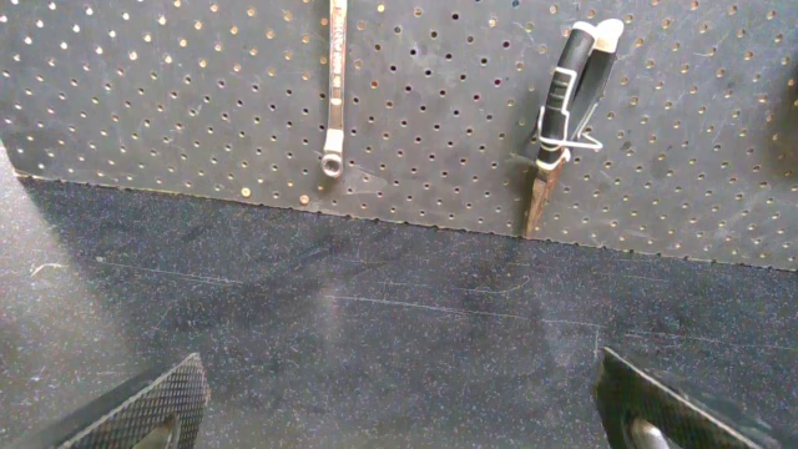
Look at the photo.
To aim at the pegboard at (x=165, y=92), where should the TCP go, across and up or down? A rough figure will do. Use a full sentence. The gripper is lined up with the pegboard once it moves 19 cm left and 3 cm up.
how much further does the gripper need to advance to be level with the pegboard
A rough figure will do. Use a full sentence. In the pointing direction, the distance still to close between the jaws and the pegboard is 24 cm.
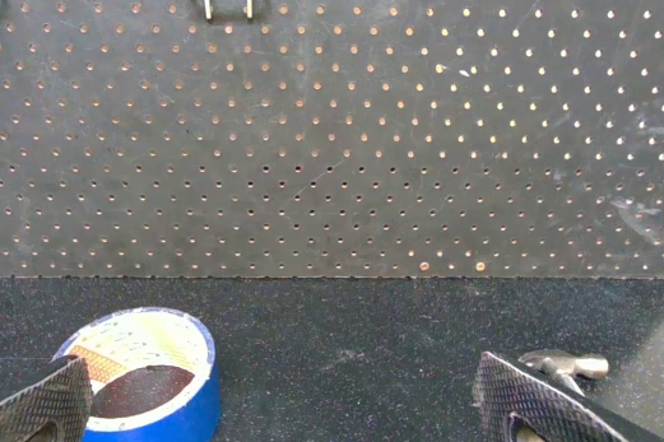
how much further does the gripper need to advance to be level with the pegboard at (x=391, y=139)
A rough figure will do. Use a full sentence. In the pointing direction, the distance still to close between the jaws and the pegboard is 25 cm.
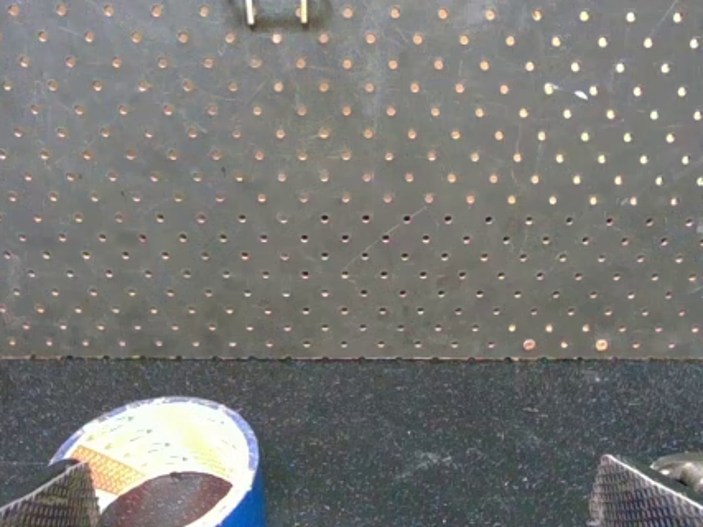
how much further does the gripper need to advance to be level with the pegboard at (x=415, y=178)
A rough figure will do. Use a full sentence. In the pointing direction, the distance still to close between the jaws and the pegboard is 25 cm.
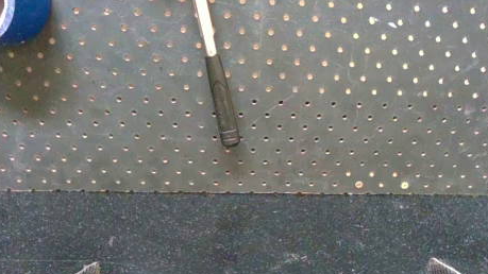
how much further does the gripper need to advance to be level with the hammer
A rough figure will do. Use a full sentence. In the pointing direction, the distance still to close between the jaws and the hammer is 24 cm.
